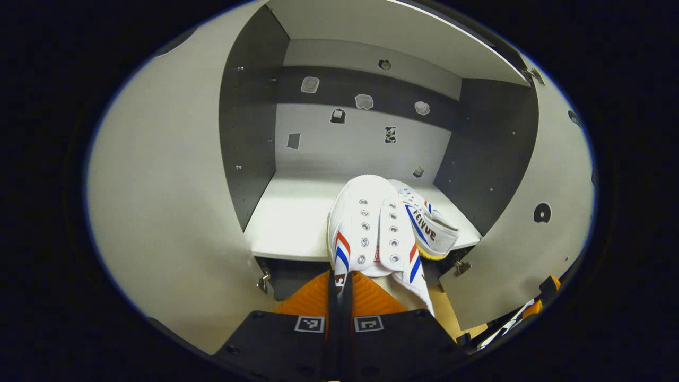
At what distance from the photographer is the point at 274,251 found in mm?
195

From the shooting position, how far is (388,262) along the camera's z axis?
12.1cm

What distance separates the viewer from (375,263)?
125mm

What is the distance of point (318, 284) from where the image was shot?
0.10m

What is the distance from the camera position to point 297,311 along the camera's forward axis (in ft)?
0.23

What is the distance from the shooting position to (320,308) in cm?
7.3

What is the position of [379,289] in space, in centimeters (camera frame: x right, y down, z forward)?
(2.6, 7.1, 9.1)

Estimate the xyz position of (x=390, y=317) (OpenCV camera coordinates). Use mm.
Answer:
(25, 69, 59)

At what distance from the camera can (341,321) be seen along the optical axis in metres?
0.06

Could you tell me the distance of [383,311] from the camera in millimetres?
68

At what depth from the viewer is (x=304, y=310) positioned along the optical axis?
71 millimetres
